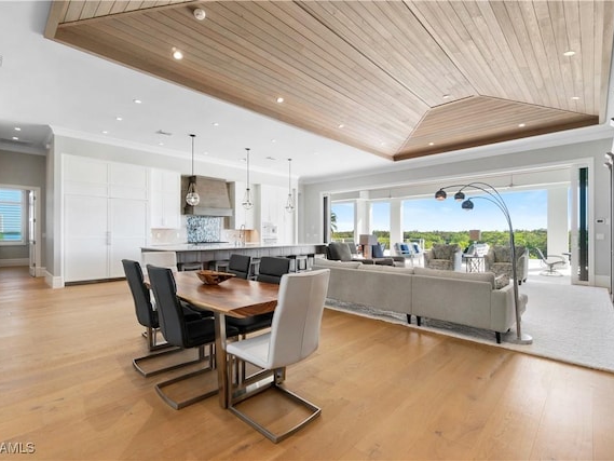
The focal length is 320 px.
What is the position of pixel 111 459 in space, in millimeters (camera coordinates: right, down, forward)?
(-984, 1151, 1621)

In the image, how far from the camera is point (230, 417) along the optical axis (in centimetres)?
201

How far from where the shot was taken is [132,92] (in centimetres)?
451

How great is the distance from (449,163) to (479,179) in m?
1.64

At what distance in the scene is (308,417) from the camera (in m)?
2.01

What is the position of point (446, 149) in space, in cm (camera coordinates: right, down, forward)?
(333, -194, 776)

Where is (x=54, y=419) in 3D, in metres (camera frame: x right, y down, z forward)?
(-1.54, 1.15, 1.96)

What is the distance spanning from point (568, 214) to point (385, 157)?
7072 mm

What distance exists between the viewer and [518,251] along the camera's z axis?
22.6 ft

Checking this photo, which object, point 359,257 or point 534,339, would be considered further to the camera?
point 359,257

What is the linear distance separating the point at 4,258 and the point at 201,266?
7465mm

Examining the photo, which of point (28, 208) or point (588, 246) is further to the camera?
point (28, 208)

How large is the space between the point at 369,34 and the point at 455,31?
901 millimetres

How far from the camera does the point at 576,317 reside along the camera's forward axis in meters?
4.18

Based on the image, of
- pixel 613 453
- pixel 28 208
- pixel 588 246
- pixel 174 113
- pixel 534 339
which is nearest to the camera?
pixel 613 453

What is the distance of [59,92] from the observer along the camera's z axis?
4516mm

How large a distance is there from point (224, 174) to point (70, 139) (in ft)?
11.7

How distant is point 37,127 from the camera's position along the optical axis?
20.1 ft

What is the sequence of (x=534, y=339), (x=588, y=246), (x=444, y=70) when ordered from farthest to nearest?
(x=588, y=246)
(x=444, y=70)
(x=534, y=339)

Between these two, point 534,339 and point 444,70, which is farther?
point 444,70

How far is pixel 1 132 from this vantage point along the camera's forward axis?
6.40 meters

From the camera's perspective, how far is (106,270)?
22.2 ft

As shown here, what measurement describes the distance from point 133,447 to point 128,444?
48mm
